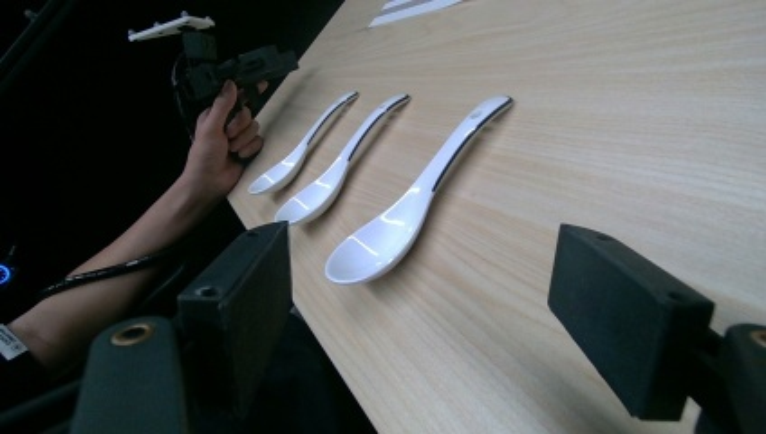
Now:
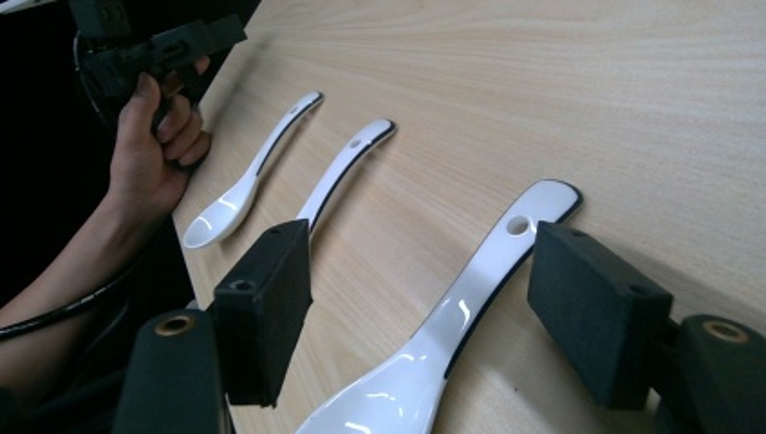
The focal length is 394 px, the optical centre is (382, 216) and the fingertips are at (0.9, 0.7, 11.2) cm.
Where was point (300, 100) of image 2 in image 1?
[340, 98]
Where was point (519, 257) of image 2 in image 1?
[472, 130]
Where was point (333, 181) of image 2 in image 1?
[363, 132]
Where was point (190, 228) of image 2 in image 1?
[253, 184]
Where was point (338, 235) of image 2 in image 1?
[369, 164]
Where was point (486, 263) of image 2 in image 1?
[455, 136]
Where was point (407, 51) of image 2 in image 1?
[419, 57]
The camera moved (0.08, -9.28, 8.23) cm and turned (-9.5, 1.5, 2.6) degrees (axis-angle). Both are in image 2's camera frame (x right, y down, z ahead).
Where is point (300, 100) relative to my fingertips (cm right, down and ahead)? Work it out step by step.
Same point in image 1: (340, 98)
Lens distortion: small
With the camera's turn undone = (340, 98) rotated by (9.5, -1.5, -2.6) degrees = (319, 24)
Shift in y = 24 - 100 = -76 px
Pixels from centre = 24 - 216 = -192 px
Depth = (focal length * move down - pixels from centre * move ahead) / shift = (394 * (-9.28) - (-192) * 8.23) / (-76) = (-3656.32 - (-1580.16)) / (-76) = -2076.16 / (-76) = 27.3 cm
Right of the camera = (x - centre x) * depth / focal length = (300 - 382) * 27.3 / 394 = -5.7 cm
Down from the camera = (y - centre y) * depth / focal length = (100 - 216) * 27.3 / 394 = -8.0 cm
From the fingertips = (right, down, depth) - fingertips = (-5.7, -8.0, 27.3) - (0.9, 0.7, 11.2) = (-6.6, -8.7, 16.1) cm
Between the fingers? no
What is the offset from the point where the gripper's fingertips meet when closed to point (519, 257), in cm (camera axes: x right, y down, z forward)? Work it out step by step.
Same point in image 1: (472, 130)
Lens distortion: small
With the camera's turn undone = (472, 130) rotated by (9.5, -1.5, -2.6) degrees = (460, 55)
Shift in y = 55 - 257 = -202 px
Pixels from centre = 55 - 216 = -161 px
Depth = (focal length * move down - pixels from centre * move ahead) / shift = (394 * (-9.28) - (-161) * 8.23) / (-202) = (-3656.32 - (-1325.03)) / (-202) = -2331.29 / (-202) = 11.5 cm
Right of the camera = (x - centre x) * depth / focal length = (519 - 382) * 11.5 / 394 = 4.0 cm
Down from the camera = (y - centre y) * depth / focal length = (257 - 216) * 11.5 / 394 = 1.2 cm
From the fingertips = (right, down, depth) - fingertips = (4.0, 1.2, 11.5) - (0.9, 0.7, 11.2) = (3.1, 0.5, 0.3) cm
Between the fingers? maybe
